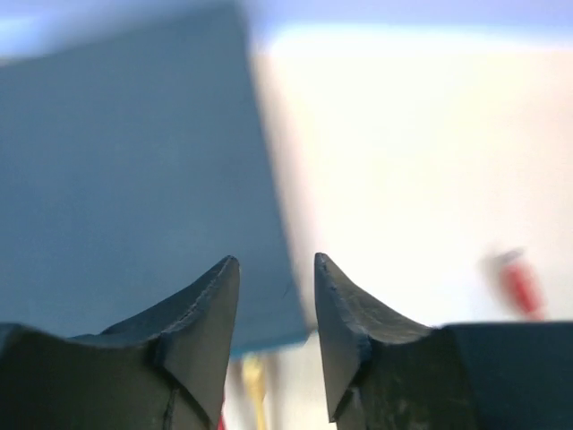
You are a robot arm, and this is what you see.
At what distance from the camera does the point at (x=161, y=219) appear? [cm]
24.9
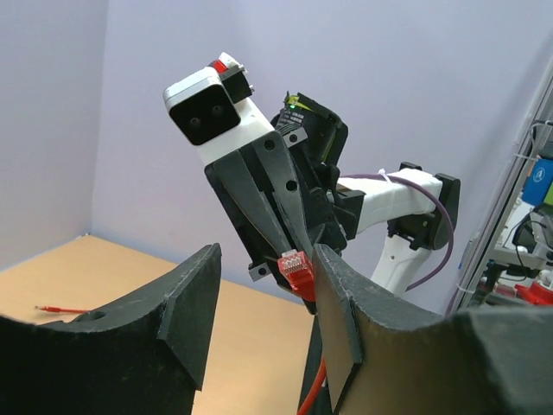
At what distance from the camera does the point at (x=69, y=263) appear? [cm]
79.7
